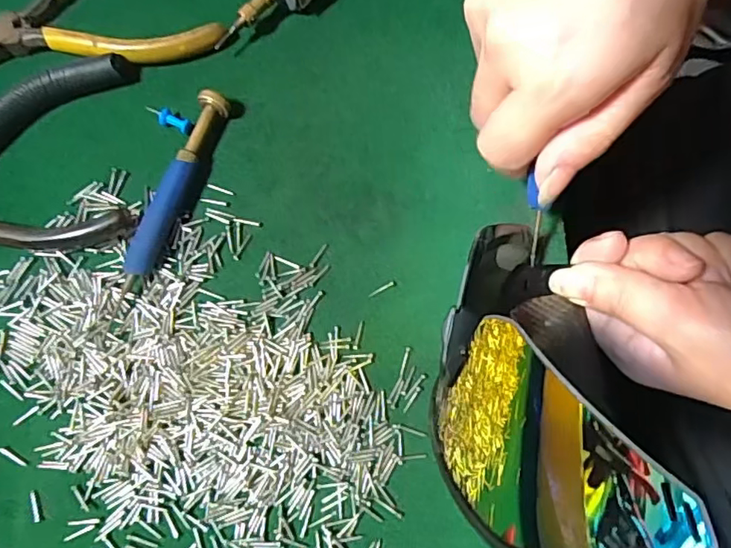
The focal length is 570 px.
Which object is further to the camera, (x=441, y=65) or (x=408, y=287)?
(x=441, y=65)

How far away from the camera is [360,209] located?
9.90 inches

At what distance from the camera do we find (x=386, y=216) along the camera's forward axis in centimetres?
25.1

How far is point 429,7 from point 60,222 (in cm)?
19.9

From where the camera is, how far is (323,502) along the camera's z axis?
217 mm

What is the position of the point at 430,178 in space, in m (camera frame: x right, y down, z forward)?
(0.029, -0.043, 0.256)

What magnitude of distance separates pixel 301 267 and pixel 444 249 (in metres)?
0.062

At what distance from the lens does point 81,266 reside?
0.783 feet

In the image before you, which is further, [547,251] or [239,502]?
[547,251]

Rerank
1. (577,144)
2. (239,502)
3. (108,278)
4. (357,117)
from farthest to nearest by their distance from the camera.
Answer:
(357,117) → (108,278) → (239,502) → (577,144)

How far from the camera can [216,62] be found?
0.268 metres

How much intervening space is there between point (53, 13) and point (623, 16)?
9.83 inches

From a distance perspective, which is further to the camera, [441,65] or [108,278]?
[441,65]

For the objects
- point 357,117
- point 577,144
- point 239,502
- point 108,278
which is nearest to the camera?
point 577,144

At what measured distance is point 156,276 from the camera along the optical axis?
0.237 meters

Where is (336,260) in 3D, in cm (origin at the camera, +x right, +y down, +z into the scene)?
(-1.3, -0.6, 24.4)

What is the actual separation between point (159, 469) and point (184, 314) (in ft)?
0.200

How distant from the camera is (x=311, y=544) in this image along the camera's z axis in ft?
0.701

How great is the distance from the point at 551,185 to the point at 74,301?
193mm

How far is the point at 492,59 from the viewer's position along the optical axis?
0.184 metres

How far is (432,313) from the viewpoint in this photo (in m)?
0.238

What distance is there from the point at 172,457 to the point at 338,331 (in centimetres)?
8.1

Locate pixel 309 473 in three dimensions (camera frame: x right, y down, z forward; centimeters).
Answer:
(-2.2, 7.7, 21.9)
